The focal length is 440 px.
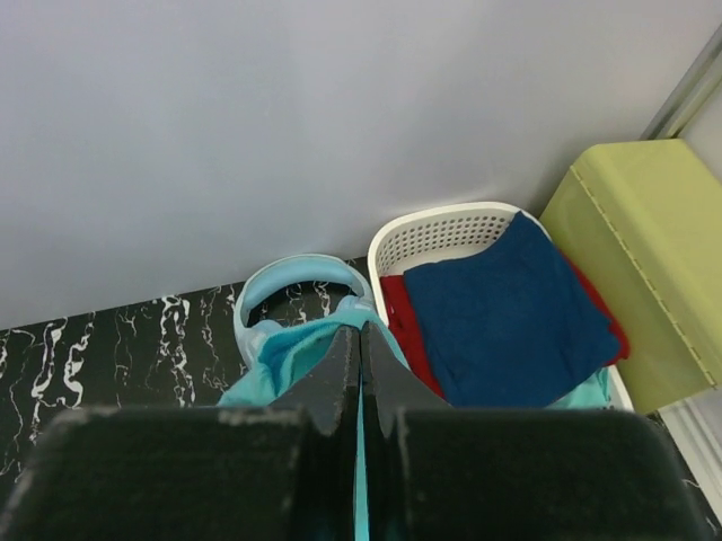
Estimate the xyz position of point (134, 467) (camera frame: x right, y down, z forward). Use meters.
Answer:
(-0.016, 0.014, 0.031)

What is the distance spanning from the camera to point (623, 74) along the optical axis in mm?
465

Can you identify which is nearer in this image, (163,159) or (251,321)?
(163,159)

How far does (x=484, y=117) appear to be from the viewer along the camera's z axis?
18.68 inches

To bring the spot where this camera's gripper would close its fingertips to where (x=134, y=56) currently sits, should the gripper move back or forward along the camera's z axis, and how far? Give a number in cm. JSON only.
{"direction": "forward", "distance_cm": 18.1}

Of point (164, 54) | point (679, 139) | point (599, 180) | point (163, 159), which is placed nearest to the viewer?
point (164, 54)

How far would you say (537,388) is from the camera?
0.487 m

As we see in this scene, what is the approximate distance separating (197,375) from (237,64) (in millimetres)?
391

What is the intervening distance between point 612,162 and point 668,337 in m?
0.197

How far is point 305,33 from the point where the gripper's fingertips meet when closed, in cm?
29.3

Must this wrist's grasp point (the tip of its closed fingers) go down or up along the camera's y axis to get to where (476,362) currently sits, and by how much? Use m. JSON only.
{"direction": "down", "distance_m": 0.081}

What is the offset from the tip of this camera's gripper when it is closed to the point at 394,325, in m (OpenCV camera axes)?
(0.035, 0.039, 0.370)

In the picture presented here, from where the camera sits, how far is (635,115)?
0.527 meters

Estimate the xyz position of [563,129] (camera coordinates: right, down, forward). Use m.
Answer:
(0.234, -0.173, 0.520)

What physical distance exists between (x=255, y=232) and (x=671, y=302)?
0.459 meters

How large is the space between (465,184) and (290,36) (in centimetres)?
29.9

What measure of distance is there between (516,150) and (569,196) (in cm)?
8.6

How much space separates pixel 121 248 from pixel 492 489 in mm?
572

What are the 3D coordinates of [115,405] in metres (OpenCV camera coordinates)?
(-0.318, 0.165, 0.557)

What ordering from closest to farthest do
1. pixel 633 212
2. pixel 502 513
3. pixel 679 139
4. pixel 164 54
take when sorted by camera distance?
pixel 502 513
pixel 164 54
pixel 633 212
pixel 679 139

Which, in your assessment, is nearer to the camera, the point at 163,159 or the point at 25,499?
the point at 25,499

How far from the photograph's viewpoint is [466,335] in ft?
1.722

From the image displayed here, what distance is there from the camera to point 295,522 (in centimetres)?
3.7

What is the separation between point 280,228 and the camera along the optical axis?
55.8cm

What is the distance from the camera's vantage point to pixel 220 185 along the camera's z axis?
46.7cm

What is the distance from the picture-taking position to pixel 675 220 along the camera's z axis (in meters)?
0.451

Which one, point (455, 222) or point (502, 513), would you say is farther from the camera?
point (455, 222)
